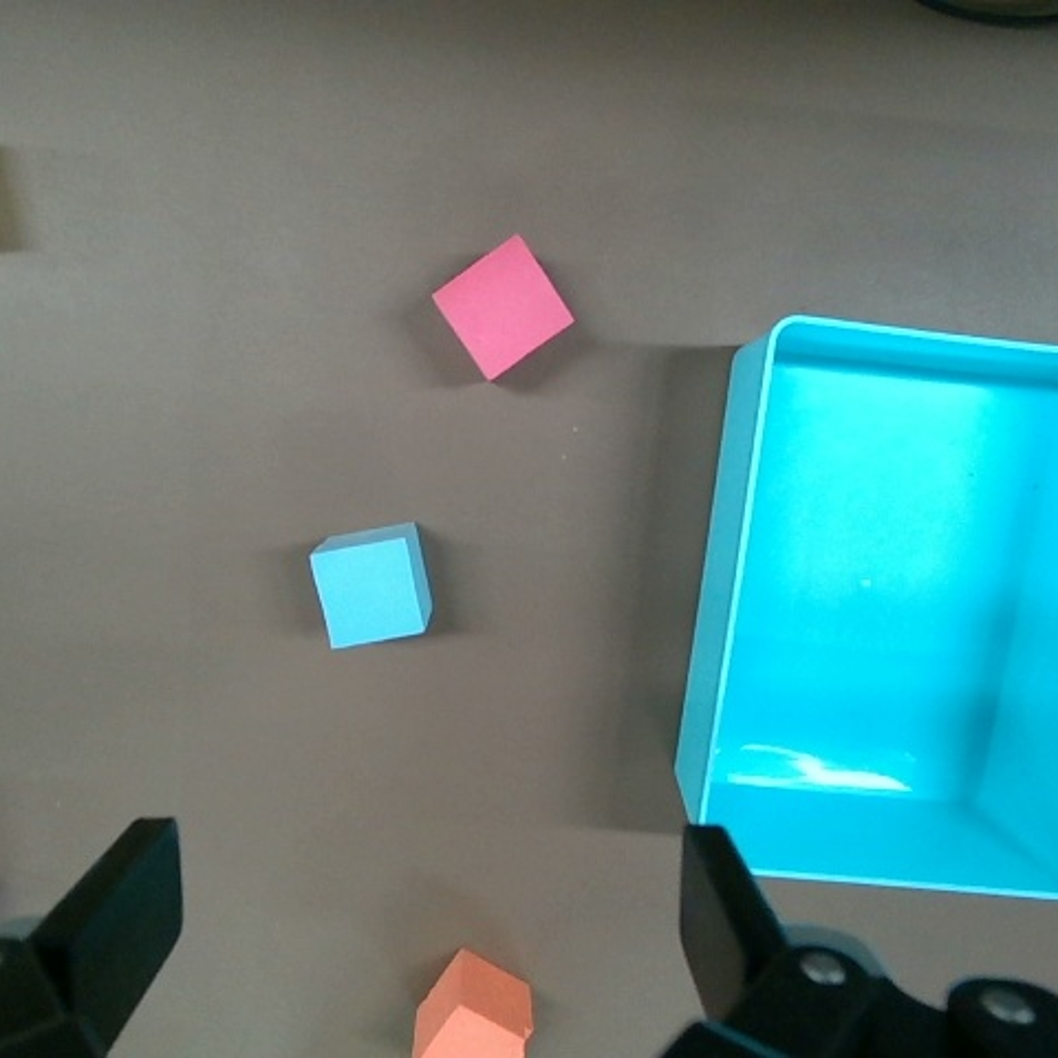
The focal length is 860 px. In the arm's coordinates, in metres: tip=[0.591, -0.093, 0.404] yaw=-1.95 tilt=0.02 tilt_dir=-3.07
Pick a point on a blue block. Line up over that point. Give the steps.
Blue block: pixel (369, 574)
Where the gripper would land: (467, 540)
Offset right in the picture ≈ -0.057 m
Offset up in the picture ≈ -0.010 m
Picture right, in the arm's axes = (cos(yaw), sin(yaw)) = (cos(-1.95), sin(-1.95)) = (-0.370, -0.929)
Picture up, in the arm's axes = (-sin(yaw), cos(yaw)) = (0.929, -0.370)
Move = offset right · picture right + offset up · picture up = -0.057 · (-0.370, -0.929) + (-0.010) · (0.929, -0.370) = (0.012, 0.057) m
Target = tip + move = (0.591, -0.093) + (0.012, 0.057) = (0.603, -0.036) m
Distance to move = √(0.012² + 0.057²) = 0.058 m
Lined up before moving (within 0.02 m)? 0.058 ≥ 0.02, so no
